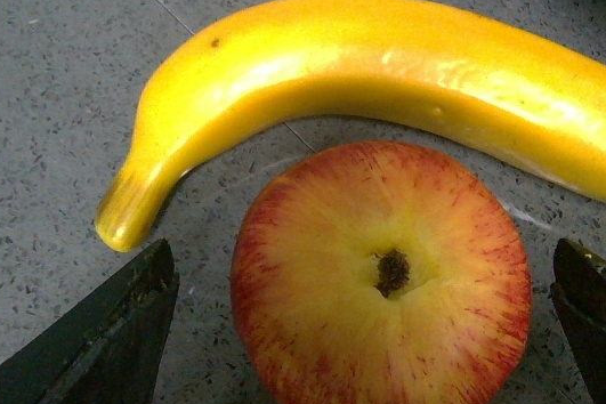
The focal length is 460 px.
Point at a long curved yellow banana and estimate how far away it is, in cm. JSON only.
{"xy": [449, 72], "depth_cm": 13.5}
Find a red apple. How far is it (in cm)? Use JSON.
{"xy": [380, 292], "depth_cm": 8.8}
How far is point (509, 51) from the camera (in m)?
0.14
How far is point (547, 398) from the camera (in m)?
0.13
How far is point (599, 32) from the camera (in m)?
0.18
